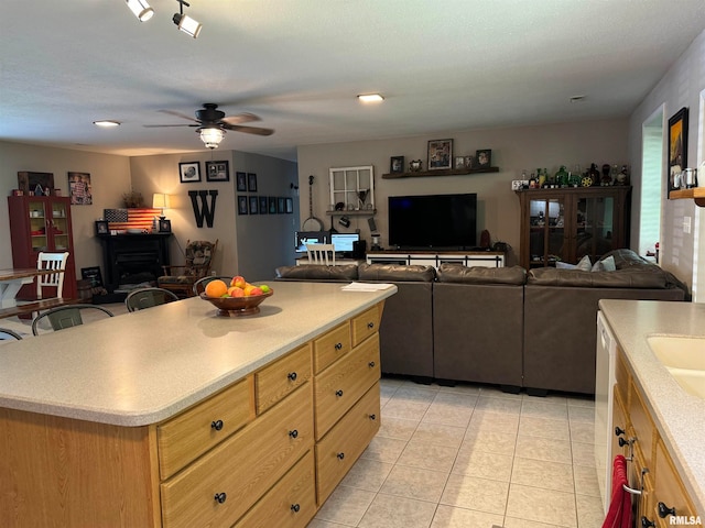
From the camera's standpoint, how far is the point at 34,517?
1.35 metres

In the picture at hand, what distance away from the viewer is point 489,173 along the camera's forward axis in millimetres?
6930

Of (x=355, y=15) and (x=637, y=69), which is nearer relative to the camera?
(x=355, y=15)

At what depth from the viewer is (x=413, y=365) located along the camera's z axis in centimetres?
385

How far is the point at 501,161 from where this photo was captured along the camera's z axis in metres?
6.86

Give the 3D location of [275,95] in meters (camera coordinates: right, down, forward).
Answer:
(-0.70, -1.54, 4.48)

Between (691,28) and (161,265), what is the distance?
297 inches

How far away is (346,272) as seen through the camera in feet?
12.7

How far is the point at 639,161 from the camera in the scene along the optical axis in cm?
542

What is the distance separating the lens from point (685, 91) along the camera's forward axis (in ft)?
11.5

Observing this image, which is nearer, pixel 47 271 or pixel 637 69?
pixel 637 69

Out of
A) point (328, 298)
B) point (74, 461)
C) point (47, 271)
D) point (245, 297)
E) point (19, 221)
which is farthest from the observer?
point (19, 221)

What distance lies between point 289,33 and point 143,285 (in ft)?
19.9

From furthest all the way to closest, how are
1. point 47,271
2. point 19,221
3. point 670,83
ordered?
1. point 19,221
2. point 47,271
3. point 670,83

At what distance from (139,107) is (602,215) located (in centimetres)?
533

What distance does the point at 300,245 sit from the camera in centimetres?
777

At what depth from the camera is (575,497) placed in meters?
2.33

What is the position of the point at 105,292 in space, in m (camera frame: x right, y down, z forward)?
(-3.88, 0.44, 7.73)

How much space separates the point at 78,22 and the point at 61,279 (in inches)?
136

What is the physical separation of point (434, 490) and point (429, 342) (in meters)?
1.44

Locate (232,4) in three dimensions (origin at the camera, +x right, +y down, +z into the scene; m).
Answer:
(-0.64, -1.38, 2.62)

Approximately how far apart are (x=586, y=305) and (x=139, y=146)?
6742 mm
